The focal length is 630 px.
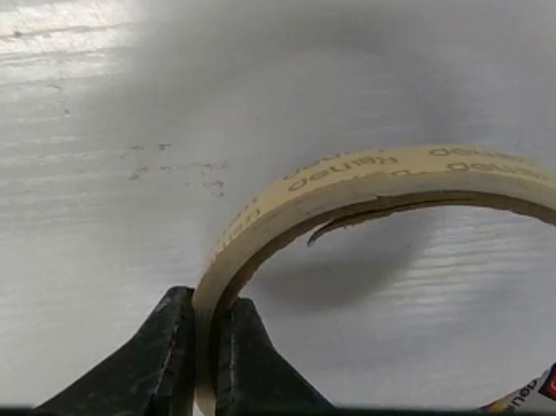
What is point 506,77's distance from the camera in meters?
0.168

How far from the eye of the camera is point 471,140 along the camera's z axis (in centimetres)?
17.2

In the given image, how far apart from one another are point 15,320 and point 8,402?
2.9 cm

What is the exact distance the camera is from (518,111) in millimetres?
171

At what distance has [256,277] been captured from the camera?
178 millimetres

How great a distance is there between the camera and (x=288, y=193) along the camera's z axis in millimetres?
121

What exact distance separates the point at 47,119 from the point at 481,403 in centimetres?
15.7

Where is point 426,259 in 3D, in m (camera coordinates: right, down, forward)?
(0.042, 0.015, 0.183)

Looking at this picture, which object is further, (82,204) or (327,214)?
(82,204)

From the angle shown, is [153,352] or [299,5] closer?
[153,352]

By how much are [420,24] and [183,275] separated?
0.090 meters

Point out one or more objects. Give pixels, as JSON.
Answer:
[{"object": "beige tape ring", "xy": [445, 167]}]

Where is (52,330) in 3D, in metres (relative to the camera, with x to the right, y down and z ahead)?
(-0.065, 0.035, 0.177)

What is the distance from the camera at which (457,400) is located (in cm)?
20.2

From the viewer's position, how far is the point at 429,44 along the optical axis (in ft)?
0.533

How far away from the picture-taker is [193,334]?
0.390 feet

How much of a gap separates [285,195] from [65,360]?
99 mm

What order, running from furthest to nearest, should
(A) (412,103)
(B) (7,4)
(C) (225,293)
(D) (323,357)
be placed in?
(D) (323,357) → (A) (412,103) → (B) (7,4) → (C) (225,293)
